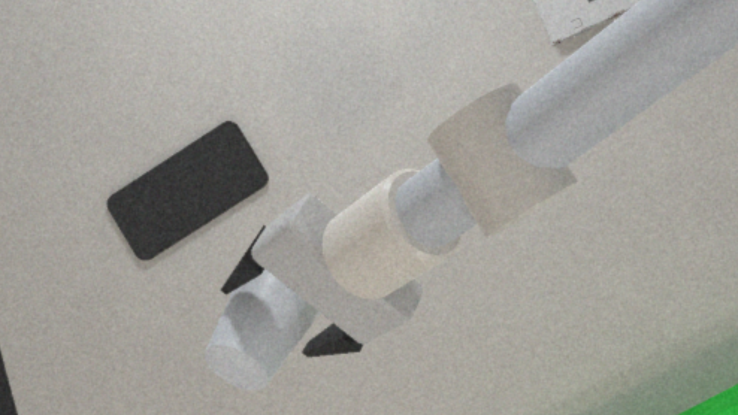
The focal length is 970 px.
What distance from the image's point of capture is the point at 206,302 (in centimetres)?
96.0

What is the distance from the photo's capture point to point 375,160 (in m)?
0.943

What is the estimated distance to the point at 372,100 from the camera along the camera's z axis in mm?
947

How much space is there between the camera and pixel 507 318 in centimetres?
91.3

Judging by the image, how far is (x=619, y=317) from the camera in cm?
89.7

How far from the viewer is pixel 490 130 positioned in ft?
1.650

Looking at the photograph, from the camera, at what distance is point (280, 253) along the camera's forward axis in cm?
63.3
